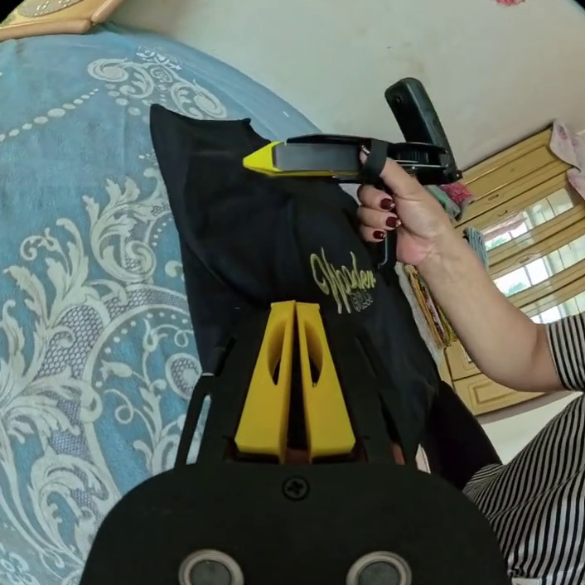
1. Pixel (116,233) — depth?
Pixel (116,233) sits about 19.2 cm away.
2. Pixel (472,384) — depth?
Pixel (472,384) sits about 201.0 cm away.
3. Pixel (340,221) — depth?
Pixel (340,221) sits about 64.9 cm away.
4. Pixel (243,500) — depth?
Pixel (243,500) sits about 4.0 cm away.
